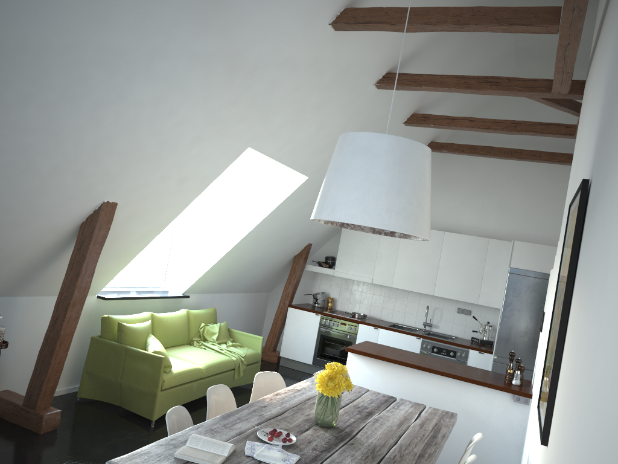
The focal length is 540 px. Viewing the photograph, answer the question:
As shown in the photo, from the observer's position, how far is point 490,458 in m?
4.62

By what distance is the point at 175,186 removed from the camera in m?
4.60

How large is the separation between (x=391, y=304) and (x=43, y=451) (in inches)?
210

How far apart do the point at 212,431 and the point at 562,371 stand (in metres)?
1.67

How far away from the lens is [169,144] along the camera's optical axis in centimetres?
408

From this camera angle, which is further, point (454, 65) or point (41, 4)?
point (454, 65)

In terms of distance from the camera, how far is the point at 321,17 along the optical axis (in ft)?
13.0

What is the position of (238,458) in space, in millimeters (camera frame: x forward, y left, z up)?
(2447, 324, -1033)

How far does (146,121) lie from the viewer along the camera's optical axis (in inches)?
147

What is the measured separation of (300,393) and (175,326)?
8.53 ft

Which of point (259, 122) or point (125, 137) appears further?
point (259, 122)

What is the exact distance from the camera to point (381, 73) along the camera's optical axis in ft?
17.1

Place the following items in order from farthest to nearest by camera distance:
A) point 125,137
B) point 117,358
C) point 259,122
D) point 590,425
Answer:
point 117,358 → point 259,122 → point 125,137 → point 590,425

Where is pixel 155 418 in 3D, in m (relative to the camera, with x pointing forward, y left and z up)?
(4.72, 1.35, -1.65)

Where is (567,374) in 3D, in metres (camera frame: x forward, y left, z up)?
(2.02, -0.97, -0.54)

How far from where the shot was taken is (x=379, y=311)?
8184mm

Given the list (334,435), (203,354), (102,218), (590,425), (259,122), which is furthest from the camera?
(203,354)

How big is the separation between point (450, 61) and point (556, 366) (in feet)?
14.5

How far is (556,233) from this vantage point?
7.37m

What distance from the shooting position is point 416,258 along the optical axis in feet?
24.9

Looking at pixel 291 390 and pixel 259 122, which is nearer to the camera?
pixel 291 390

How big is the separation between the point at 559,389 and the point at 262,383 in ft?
7.65

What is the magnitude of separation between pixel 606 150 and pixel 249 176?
191 inches
